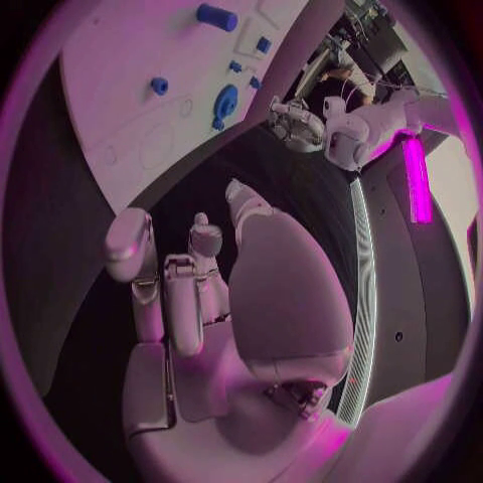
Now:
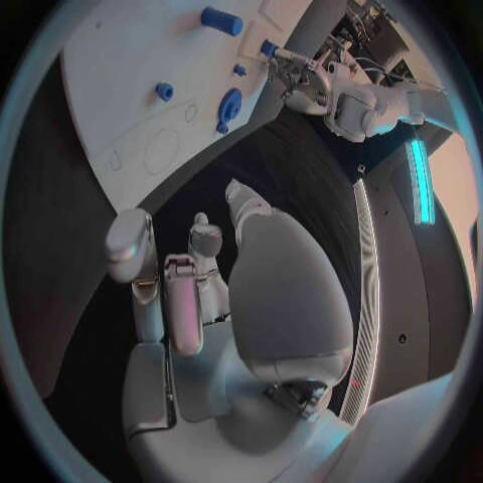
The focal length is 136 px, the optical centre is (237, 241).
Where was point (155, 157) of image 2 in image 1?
[150, 152]
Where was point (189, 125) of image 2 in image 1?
[185, 120]
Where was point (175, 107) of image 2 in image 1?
[171, 102]
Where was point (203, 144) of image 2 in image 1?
[199, 140]
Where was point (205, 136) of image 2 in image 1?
[201, 132]
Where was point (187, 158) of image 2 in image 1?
[183, 154]
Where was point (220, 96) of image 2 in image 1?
[216, 91]
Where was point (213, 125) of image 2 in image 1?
[209, 121]
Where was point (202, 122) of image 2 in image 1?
[198, 118]
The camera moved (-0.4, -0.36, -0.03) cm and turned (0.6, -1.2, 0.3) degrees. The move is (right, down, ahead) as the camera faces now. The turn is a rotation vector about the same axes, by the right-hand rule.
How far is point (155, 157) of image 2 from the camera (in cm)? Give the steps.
Match in image 1: (150, 152)
Lens distortion: too large to triangulate
Depth by eye ≈ 15.9 cm
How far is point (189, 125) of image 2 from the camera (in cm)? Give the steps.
Match in image 1: (185, 120)
Lens distortion: too large to triangulate
Depth by eye ≈ 17.7 cm
